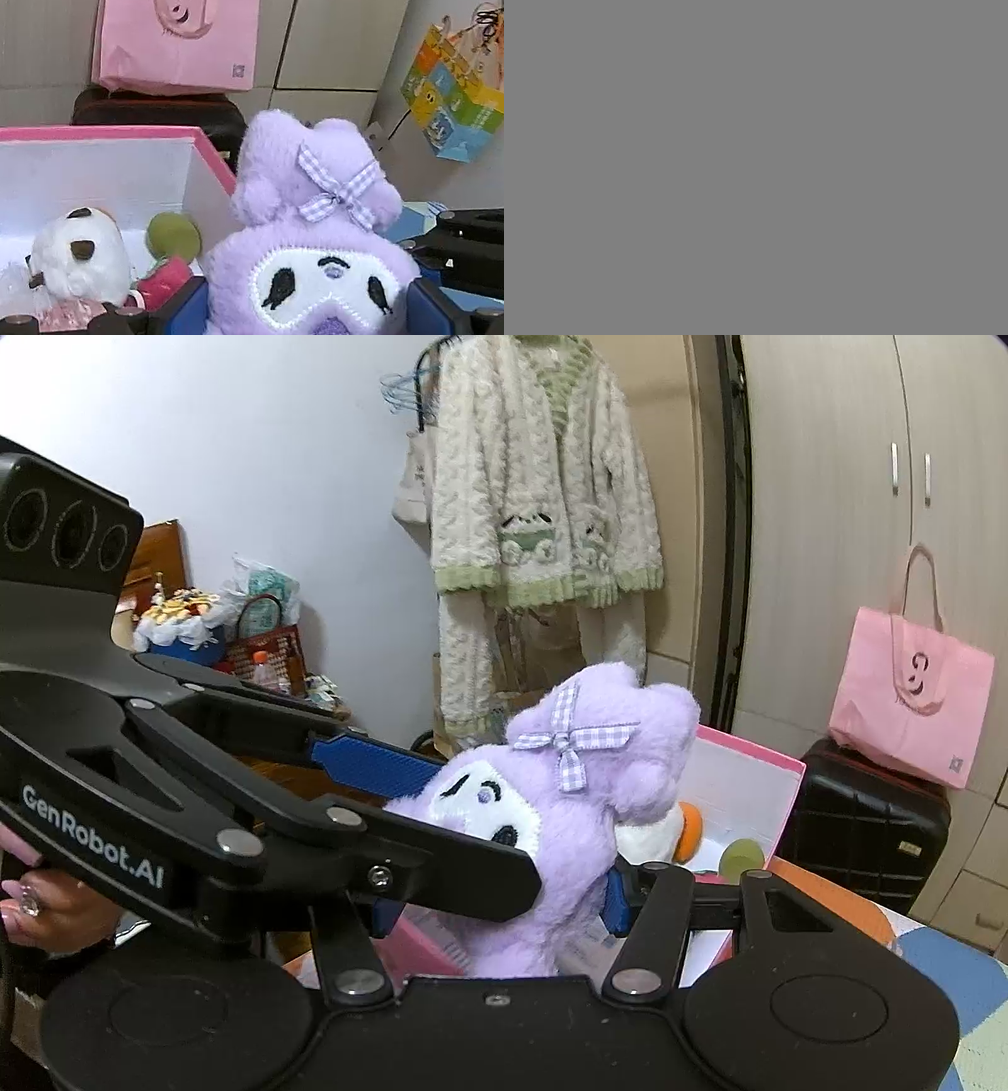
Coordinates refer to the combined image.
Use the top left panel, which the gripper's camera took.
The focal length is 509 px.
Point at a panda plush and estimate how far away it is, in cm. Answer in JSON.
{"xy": [84, 254], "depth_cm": 31.0}
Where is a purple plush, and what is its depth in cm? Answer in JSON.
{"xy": [314, 273], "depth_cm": 14.7}
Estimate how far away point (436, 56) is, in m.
1.10
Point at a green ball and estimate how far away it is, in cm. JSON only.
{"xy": [170, 233], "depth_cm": 41.5}
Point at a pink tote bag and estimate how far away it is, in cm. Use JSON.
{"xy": [180, 29], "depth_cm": 92.8}
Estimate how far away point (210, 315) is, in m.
0.14
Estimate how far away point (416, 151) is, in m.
1.33
